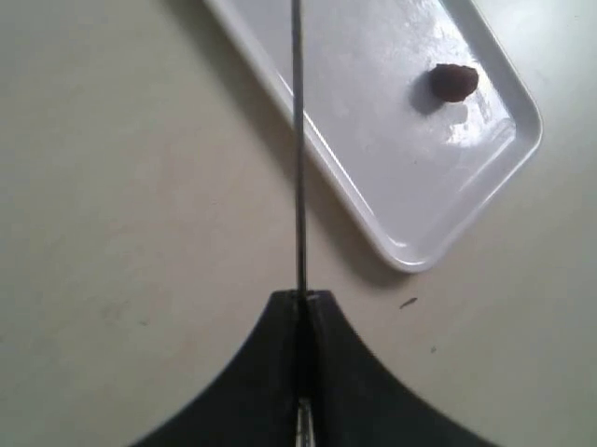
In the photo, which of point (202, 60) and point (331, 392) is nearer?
point (331, 392)

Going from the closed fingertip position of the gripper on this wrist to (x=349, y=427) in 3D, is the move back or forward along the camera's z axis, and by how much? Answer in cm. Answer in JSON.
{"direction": "back", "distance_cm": 5.8}

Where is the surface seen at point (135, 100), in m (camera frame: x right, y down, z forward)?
(-0.079, -0.050, 0.225)

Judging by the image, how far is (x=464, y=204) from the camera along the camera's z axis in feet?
1.015

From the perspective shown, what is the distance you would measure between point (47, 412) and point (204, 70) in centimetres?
17.3

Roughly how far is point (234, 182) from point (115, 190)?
0.191 ft

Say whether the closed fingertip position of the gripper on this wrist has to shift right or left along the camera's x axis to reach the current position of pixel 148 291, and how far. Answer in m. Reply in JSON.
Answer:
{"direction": "left", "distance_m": 0.069}

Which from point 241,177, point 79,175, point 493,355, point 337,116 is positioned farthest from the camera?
point 493,355

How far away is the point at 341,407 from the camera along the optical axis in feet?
0.223

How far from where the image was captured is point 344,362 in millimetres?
82

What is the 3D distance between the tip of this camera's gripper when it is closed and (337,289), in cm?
13.9

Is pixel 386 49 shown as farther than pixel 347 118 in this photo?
Yes

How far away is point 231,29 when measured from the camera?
24.9 cm

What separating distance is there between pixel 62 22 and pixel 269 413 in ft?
0.712

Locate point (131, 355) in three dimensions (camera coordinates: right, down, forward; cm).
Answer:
(-7.3, 6.7, 20.2)

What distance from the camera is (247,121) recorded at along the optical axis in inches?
9.85

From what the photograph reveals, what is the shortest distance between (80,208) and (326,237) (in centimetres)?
12.6

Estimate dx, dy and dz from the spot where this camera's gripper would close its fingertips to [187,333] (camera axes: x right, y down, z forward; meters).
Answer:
(-0.053, 0.029, 0.095)

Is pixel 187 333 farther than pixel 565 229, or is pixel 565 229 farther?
pixel 565 229

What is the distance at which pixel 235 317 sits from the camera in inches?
8.92

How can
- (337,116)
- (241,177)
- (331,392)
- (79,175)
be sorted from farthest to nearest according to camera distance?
(337,116) → (241,177) → (79,175) → (331,392)

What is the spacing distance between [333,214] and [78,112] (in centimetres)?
14.0

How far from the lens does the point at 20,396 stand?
0.182m

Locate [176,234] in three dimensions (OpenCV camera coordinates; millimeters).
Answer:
(-58, 15, 221)

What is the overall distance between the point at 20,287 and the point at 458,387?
0.797ft

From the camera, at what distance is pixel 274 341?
0.089 meters

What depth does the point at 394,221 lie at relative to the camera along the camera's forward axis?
0.924 ft
